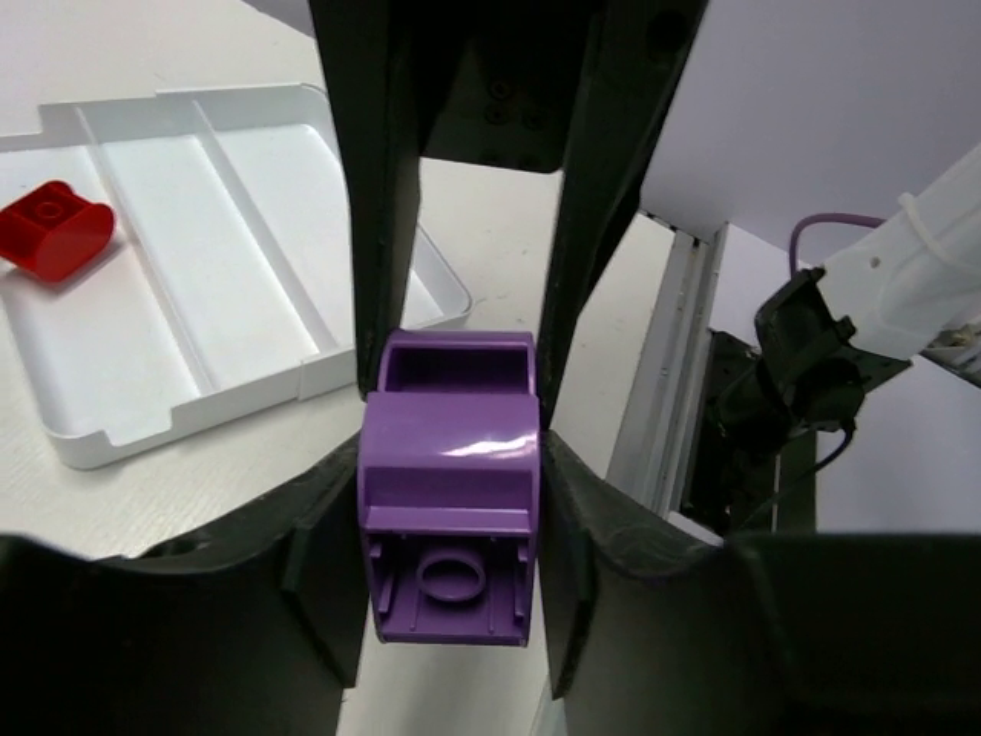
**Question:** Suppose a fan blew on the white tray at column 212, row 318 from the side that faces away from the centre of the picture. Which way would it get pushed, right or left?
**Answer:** Right

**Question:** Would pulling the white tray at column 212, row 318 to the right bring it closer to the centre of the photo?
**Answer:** Yes

